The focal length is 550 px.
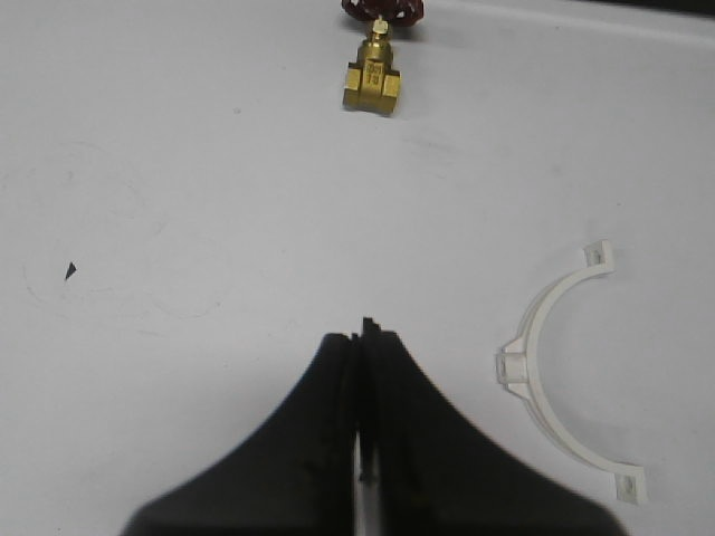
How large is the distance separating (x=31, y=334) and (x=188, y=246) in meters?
0.096

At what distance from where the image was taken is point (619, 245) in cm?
36.4

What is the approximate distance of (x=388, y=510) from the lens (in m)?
0.070

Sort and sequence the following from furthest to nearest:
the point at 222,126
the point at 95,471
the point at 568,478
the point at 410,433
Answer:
1. the point at 222,126
2. the point at 568,478
3. the point at 95,471
4. the point at 410,433

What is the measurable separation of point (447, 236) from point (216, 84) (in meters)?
0.181

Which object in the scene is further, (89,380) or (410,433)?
(89,380)

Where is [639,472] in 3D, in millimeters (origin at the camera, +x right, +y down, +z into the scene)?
(159, 129, 315)

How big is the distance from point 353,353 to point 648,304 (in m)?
0.315

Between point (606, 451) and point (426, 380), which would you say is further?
point (606, 451)

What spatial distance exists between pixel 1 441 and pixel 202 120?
21.5 cm

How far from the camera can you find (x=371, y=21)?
14.40 inches

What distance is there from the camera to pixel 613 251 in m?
0.363

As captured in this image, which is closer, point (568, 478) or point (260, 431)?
point (260, 431)

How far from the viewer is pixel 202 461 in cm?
30.4

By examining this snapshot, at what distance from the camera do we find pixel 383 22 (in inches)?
14.06

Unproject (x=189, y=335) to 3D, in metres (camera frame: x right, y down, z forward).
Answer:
(-0.098, 0.052, 0.320)

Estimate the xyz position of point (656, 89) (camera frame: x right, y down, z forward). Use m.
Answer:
(0.214, -0.112, 0.399)

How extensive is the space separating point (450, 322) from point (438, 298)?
16 mm

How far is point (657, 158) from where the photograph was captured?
0.384 metres

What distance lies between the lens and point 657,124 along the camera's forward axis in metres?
0.391

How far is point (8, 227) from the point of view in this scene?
1.066ft

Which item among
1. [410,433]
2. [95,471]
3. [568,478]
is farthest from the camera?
[568,478]
